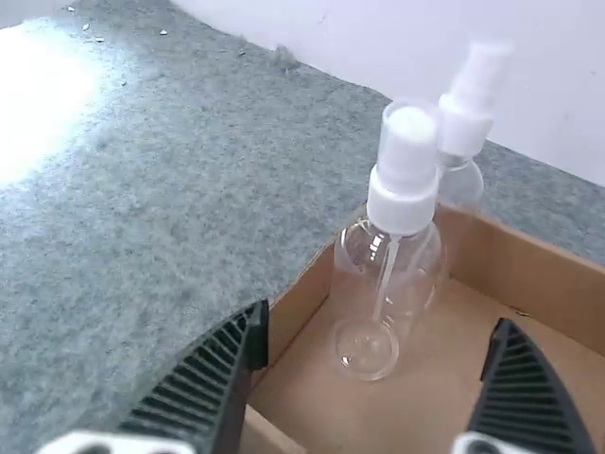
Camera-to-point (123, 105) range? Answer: Approximately 37.9 cm.
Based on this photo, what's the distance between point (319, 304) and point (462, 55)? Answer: Approximately 23.8 cm.
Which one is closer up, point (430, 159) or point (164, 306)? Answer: Point (430, 159).
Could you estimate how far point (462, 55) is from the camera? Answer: Approximately 34.2 cm.
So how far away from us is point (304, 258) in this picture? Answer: Approximately 27.0 cm.
